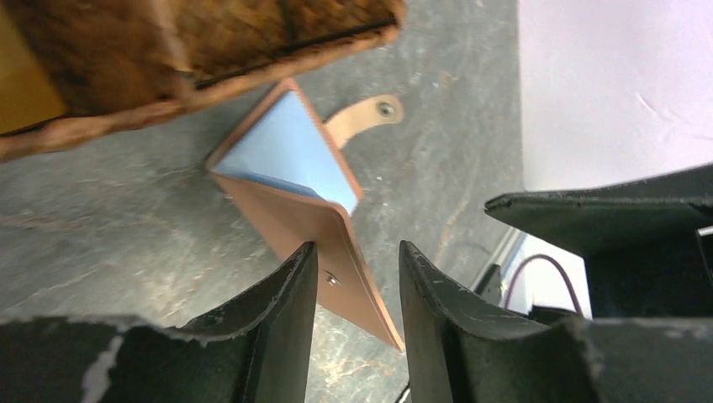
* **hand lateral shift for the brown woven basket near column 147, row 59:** 2.1 inches to the left
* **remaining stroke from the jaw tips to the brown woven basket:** 0.2 inches
